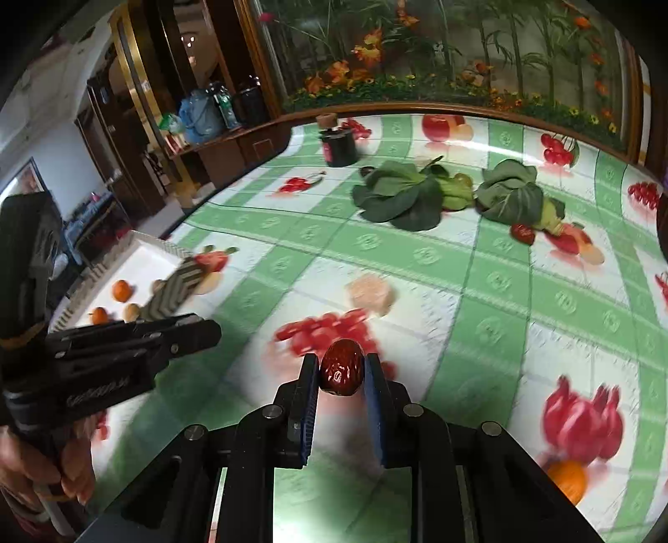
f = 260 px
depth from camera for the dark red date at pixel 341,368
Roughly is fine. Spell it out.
Four inches.

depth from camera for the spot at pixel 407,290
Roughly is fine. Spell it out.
Eight inches.

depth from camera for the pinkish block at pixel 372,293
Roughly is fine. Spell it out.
Seven inches.

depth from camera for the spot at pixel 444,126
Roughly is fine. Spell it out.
Thirteen inches.

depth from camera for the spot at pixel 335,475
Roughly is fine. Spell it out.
Five inches.

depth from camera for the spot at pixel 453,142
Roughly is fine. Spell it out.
Thirteen inches.

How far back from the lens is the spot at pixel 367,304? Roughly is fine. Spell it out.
Seven inches.

